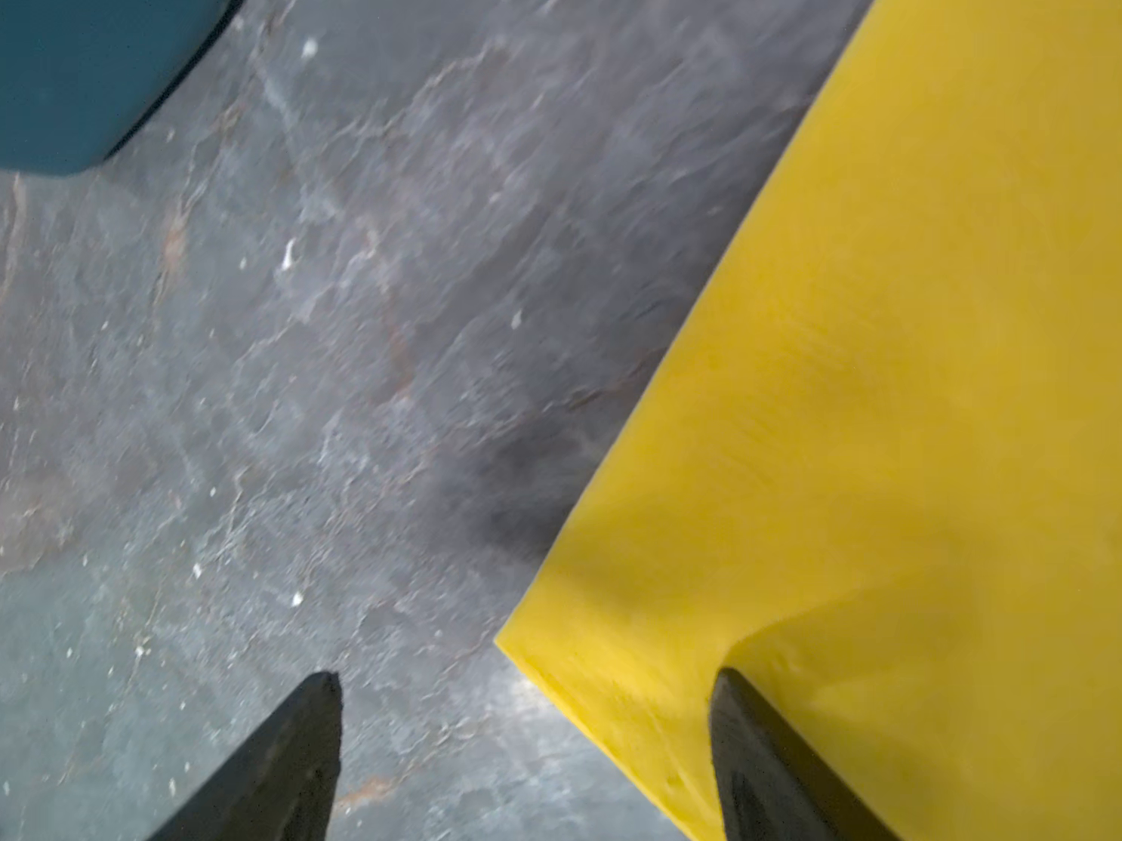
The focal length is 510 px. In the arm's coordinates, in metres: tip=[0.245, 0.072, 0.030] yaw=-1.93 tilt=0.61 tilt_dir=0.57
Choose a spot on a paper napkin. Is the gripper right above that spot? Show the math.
Paper napkin: at (950, 378)
Spot straight below the gripper: (563, 653)
Gap right in the image ≈ 0.063 m
Gap up in the image ≈ 0.058 m
Image right, in the arm's axes = (cos(yaw), sin(yaw)) = (cos(-1.93), sin(-1.93)) = (-0.352, -0.936)
Image up, in the arm's axes = (-sin(yaw), cos(yaw)) = (0.936, -0.352)
Move = gap right × image right + gap up × image up = 0.063 × (-0.352, -0.936) + 0.058 × (0.936, -0.352) = (0.032, -0.079) m
New position = tip + move = (0.245, 0.072) + (0.032, -0.079) = (0.277, -0.007) m
Length of the move = √(0.032² + (-0.079)²) = 0.085 m
Lined up (within 0.02 m)? 0.085 ≥ 0.02, so no
